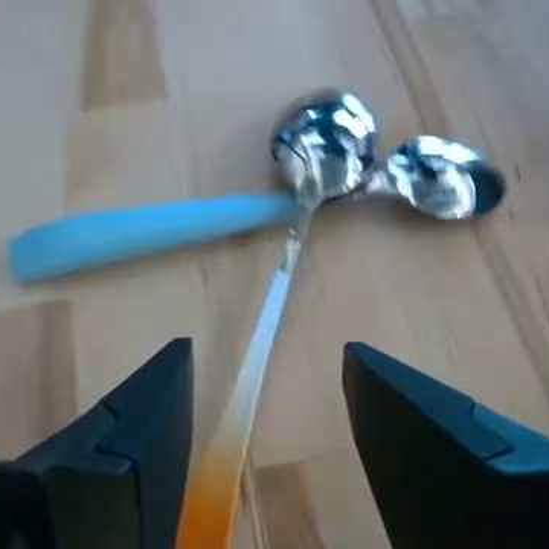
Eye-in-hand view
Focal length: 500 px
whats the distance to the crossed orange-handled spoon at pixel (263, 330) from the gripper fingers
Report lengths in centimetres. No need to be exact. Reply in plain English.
The gap between the jaw tips and the crossed orange-handled spoon at pixel (263, 330) is about 3 centimeters.
